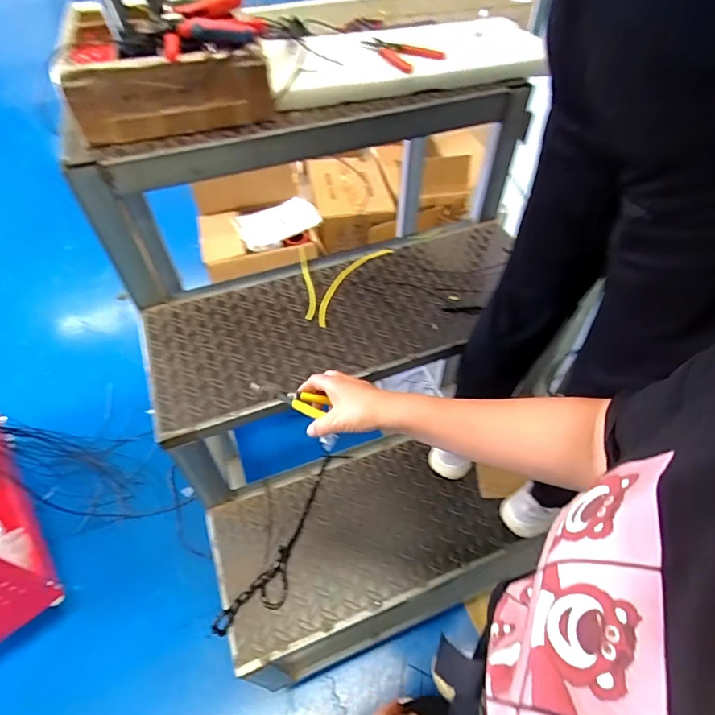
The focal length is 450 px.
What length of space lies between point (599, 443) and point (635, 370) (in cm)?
12.2

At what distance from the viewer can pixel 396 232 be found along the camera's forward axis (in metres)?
1.940

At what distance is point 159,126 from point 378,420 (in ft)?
1.803

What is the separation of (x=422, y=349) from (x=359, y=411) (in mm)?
315

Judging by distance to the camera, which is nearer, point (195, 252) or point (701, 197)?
point (701, 197)

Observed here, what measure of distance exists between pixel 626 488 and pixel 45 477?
154.5cm

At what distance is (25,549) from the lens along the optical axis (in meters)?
1.149

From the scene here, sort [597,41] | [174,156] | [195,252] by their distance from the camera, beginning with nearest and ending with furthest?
[597,41]
[174,156]
[195,252]

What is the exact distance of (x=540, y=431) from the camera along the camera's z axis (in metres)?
0.439

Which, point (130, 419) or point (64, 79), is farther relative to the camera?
point (130, 419)

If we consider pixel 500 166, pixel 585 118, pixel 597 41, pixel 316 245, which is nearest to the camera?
pixel 597 41

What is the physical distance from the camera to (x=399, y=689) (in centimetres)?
112.1

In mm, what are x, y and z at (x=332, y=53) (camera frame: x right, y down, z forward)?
(-43, -517, 764)

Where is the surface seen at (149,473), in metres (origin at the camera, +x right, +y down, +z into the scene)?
(-0.686, 0.381, 1.481)

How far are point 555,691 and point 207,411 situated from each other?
613 millimetres

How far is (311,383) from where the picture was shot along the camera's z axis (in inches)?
23.02

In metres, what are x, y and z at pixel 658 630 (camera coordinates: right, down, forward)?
(0.131, 0.119, 0.196)

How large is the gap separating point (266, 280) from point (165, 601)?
970mm

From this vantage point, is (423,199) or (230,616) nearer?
(230,616)

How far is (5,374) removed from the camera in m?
1.786

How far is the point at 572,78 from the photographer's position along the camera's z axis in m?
0.459

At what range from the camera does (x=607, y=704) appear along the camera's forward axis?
19.1cm

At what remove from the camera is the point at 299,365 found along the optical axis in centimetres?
77.0
